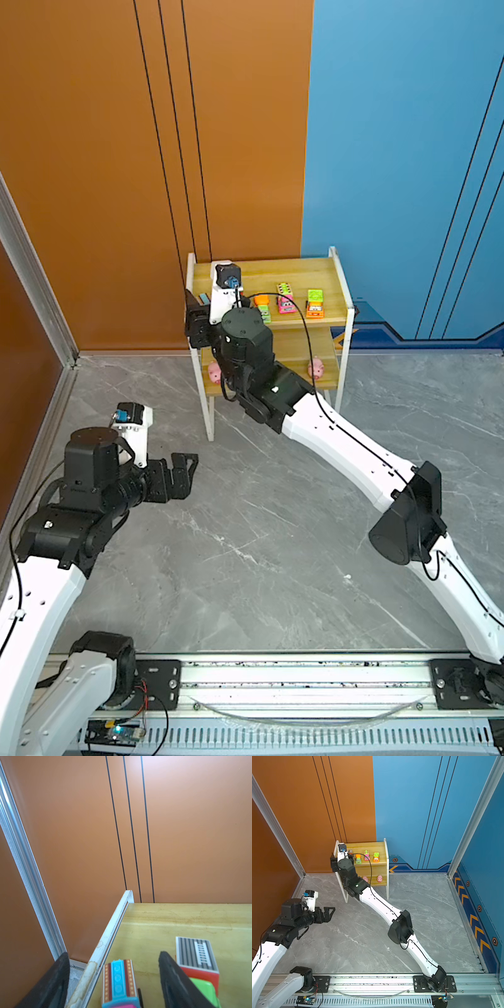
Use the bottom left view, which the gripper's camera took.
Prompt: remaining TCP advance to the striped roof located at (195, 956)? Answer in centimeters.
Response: About 0.7 centimeters.

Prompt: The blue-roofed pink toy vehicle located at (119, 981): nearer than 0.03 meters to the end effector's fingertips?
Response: Yes.

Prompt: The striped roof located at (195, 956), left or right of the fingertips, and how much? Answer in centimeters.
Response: Right 6.2 centimeters.

